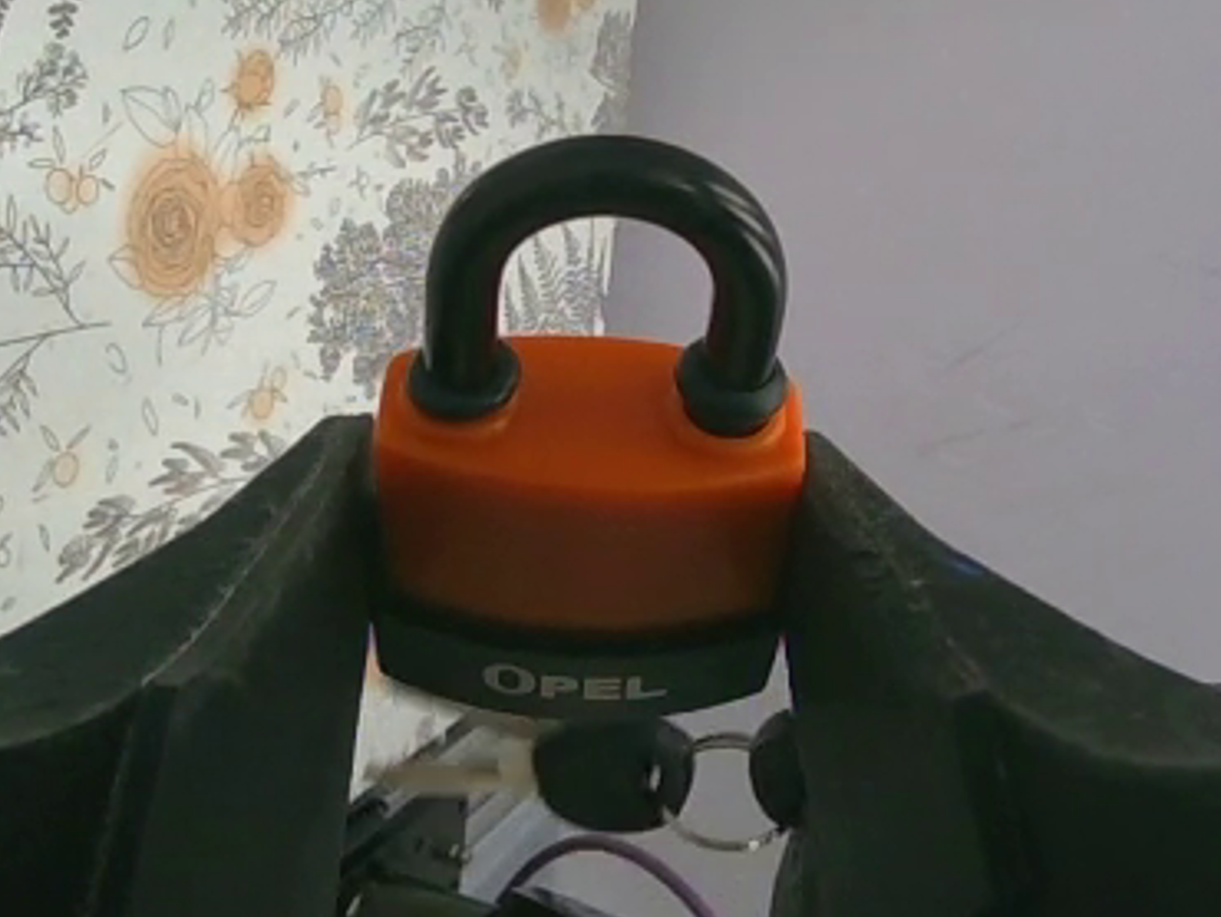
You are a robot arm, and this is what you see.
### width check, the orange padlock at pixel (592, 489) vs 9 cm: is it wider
no

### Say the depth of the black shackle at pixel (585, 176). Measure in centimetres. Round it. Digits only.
11

